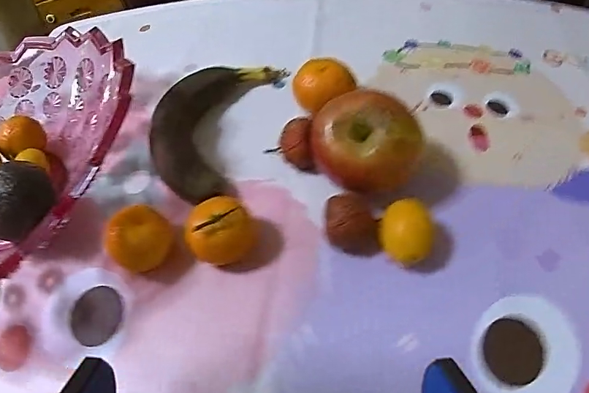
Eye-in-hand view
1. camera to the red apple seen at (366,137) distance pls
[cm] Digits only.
24
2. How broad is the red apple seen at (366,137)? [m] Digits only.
0.06
